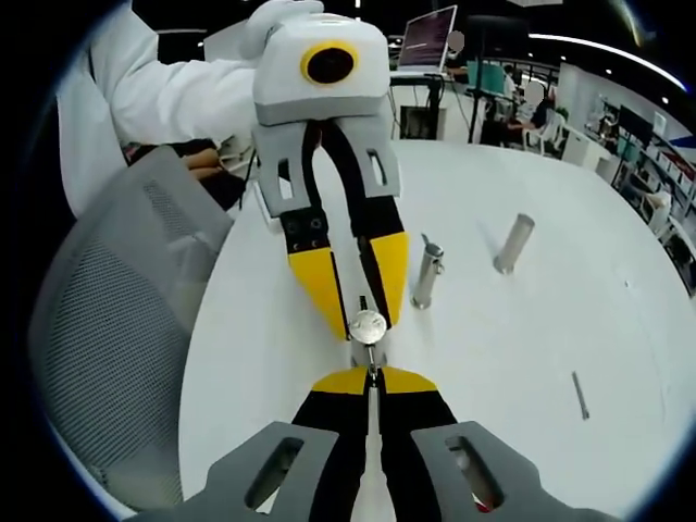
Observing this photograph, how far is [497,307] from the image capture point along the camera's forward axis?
0.610ft

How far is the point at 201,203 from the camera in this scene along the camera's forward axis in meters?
0.25

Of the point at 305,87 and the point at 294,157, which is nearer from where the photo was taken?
the point at 305,87

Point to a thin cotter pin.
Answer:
[370,360]

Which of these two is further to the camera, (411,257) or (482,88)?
(482,88)

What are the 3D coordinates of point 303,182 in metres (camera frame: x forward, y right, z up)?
(0.111, -0.030, 0.043)

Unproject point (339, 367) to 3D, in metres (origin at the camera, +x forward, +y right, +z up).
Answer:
(0.160, -0.017, -0.076)

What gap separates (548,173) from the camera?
41.2 cm

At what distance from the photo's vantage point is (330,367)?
0.16m

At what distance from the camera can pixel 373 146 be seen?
125 millimetres

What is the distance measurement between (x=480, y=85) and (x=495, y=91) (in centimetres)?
12.1

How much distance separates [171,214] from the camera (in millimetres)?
203

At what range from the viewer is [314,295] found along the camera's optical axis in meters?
0.10

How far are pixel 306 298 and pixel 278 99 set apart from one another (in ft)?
0.53

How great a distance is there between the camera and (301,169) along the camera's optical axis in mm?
112

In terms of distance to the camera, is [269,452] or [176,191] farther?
[176,191]

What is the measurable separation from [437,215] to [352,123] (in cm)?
18.7

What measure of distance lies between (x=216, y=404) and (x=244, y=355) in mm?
52
